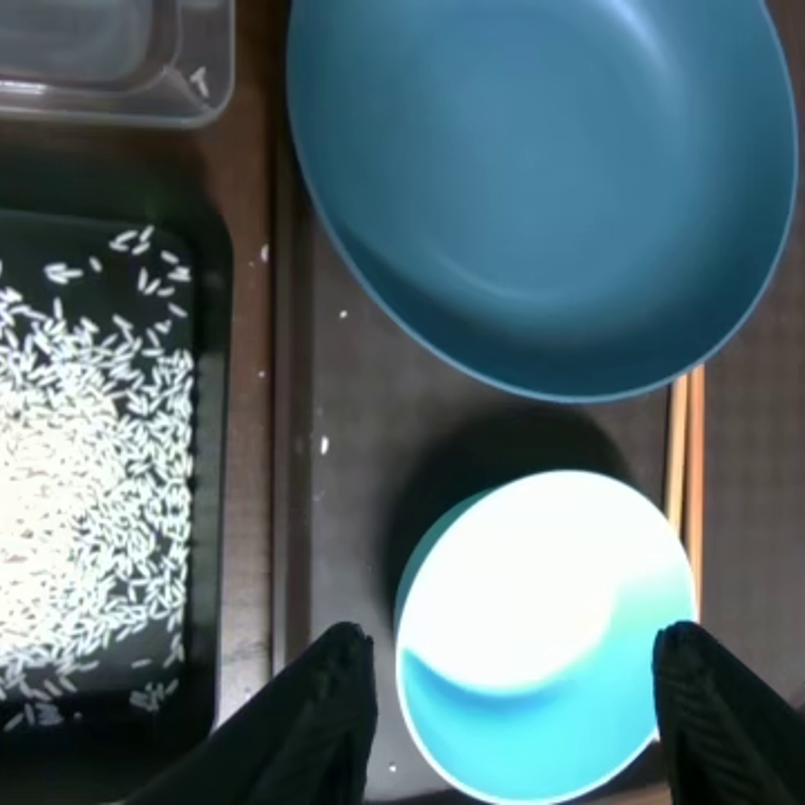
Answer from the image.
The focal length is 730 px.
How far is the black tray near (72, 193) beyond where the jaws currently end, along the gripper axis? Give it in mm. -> 165
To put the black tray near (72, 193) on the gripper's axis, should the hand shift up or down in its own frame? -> up
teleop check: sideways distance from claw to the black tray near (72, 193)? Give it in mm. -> 139 to the left
